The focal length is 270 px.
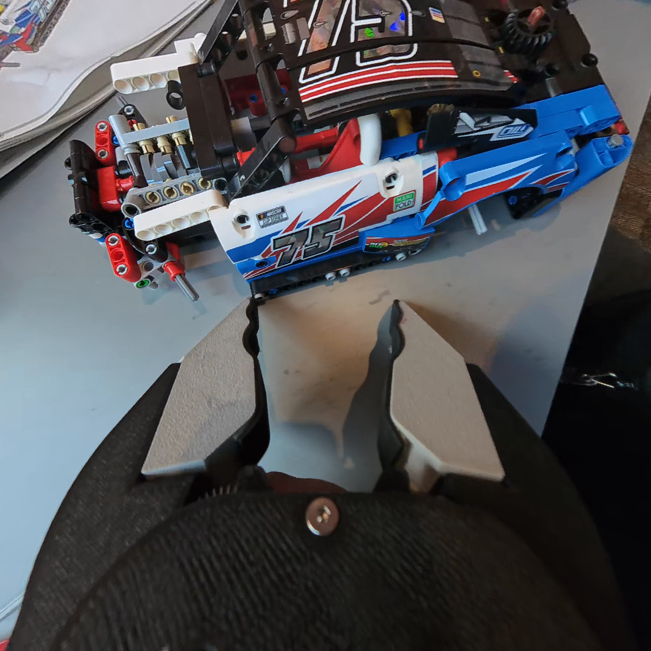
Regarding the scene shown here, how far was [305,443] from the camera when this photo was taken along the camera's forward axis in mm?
141

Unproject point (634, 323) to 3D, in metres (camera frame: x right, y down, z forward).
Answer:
(0.180, -0.001, 0.159)

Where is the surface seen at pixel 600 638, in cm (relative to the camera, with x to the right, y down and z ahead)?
(4.1, 4.6, 4.0)

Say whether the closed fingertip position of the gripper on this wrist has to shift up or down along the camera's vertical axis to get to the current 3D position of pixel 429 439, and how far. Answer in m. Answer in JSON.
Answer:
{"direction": "down", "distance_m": 0.043}

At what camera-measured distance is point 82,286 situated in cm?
15.4

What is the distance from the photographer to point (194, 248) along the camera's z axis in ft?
0.52

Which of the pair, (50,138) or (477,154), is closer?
(477,154)

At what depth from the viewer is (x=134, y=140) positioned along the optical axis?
0.427 ft

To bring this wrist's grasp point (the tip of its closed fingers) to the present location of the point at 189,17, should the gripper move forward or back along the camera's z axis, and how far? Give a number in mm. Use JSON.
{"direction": "forward", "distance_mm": 32}

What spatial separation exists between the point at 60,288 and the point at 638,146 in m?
1.57

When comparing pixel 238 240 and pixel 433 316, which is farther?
pixel 433 316

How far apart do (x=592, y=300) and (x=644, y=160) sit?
1.30 metres

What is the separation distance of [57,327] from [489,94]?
0.749 ft

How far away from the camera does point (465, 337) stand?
15.0cm

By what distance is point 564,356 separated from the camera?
0.15 meters

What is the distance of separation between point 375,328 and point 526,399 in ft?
0.29

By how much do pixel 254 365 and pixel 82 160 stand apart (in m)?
0.14

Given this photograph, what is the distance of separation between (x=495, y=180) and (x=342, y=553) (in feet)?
0.46

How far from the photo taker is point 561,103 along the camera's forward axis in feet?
0.38

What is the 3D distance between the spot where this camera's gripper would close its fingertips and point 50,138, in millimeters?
192

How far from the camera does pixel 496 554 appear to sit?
45mm

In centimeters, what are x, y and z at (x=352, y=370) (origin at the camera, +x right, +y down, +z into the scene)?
(1.5, 2.4, 14.7)

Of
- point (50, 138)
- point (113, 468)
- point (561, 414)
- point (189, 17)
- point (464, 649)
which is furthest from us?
point (189, 17)

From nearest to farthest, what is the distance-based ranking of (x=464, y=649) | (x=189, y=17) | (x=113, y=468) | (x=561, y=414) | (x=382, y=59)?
(x=464, y=649)
(x=113, y=468)
(x=382, y=59)
(x=561, y=414)
(x=189, y=17)

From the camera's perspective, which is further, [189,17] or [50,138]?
[189,17]

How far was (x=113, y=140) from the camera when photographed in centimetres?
14.2

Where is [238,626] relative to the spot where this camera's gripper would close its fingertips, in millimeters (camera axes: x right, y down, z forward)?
(-12, 57, -114)
